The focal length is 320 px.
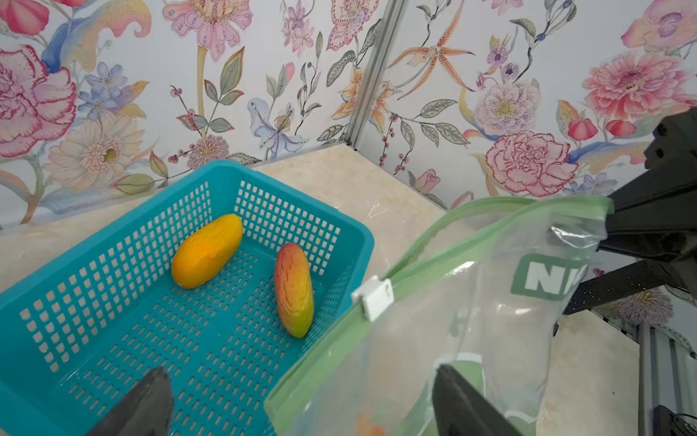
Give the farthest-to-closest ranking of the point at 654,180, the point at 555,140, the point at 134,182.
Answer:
the point at 555,140
the point at 134,182
the point at 654,180

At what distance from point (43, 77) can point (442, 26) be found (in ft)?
2.481

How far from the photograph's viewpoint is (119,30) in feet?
1.215

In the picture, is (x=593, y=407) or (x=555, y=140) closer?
(x=593, y=407)

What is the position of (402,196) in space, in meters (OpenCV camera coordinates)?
(0.120, -0.049, 0.778)

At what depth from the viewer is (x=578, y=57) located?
2.100ft

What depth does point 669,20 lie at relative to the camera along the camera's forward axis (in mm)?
567

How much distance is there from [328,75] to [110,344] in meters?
0.659

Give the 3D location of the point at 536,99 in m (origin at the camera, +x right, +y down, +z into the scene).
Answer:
(0.370, -0.225, 0.696)

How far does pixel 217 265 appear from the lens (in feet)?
1.344

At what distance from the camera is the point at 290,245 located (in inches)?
17.56

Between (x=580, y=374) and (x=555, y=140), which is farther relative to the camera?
(x=555, y=140)

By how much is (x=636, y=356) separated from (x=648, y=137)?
1.145 ft

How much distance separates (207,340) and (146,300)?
0.091 metres

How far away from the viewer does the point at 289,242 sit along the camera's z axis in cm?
45.4

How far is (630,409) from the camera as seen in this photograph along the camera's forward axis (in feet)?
1.730

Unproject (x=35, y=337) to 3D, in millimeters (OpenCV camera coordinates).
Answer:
(-271, 97, 247)

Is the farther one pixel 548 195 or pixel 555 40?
pixel 548 195

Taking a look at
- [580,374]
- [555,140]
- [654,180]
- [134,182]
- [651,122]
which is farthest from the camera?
[555,140]

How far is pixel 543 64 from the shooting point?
672 millimetres

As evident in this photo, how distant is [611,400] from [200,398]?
1.867ft

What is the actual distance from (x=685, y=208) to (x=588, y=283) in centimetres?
46.0

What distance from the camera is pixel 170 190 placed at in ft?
1.239
